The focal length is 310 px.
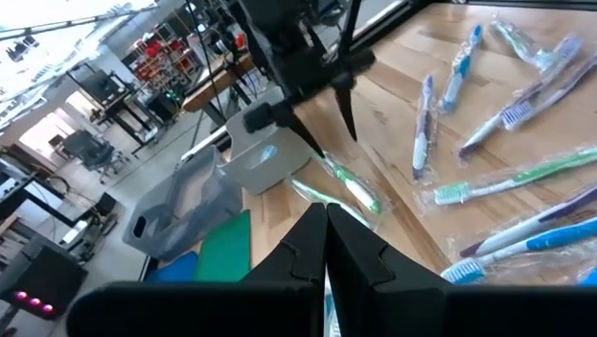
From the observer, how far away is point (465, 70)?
43.6 cm

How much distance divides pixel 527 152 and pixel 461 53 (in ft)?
0.787

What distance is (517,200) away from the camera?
26.4 cm

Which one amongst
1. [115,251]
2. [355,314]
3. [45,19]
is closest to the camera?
[355,314]

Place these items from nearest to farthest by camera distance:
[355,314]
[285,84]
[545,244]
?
[355,314] → [545,244] → [285,84]

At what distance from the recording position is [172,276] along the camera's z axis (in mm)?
490

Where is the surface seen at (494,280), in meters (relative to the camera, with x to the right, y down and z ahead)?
(0.148, 0.084, 0.231)

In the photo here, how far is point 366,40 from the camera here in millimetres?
722

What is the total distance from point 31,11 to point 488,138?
555.8cm

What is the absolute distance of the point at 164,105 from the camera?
5.005 m

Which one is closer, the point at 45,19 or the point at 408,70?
the point at 408,70

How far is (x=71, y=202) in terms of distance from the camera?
12.843 ft

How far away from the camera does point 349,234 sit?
82 millimetres

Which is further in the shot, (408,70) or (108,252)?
(108,252)

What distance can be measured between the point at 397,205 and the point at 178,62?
5198 millimetres

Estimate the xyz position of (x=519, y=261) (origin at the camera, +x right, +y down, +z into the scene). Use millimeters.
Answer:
(166, 70, 230)

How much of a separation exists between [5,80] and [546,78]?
5.605 m

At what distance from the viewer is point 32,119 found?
13.893 ft

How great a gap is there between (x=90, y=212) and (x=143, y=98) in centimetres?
193.8

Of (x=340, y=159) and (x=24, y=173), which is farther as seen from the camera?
(x=24, y=173)

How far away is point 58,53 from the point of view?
427.1cm

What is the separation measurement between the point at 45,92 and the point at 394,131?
17.711ft

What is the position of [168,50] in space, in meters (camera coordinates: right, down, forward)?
(-2.000, -1.810, 4.740)
